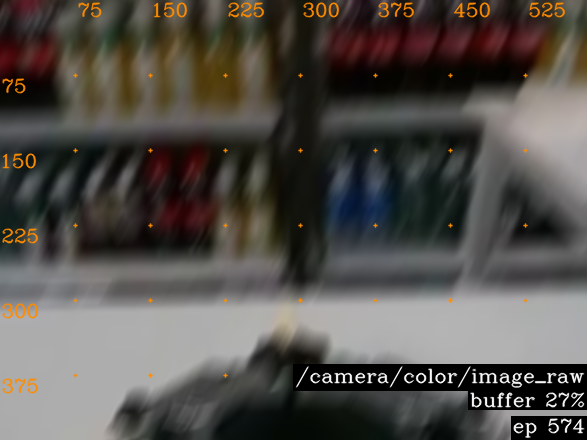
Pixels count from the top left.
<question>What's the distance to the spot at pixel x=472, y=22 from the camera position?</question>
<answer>1056 millimeters</answer>
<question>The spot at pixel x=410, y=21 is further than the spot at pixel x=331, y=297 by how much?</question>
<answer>681 millimeters</answer>
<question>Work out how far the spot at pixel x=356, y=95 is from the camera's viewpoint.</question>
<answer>1090 millimeters</answer>
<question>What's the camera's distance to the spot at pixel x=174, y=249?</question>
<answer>1200 millimeters</answer>
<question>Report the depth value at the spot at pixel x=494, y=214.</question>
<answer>964 millimeters</answer>
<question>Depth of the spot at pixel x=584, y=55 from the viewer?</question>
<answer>1078 millimeters</answer>
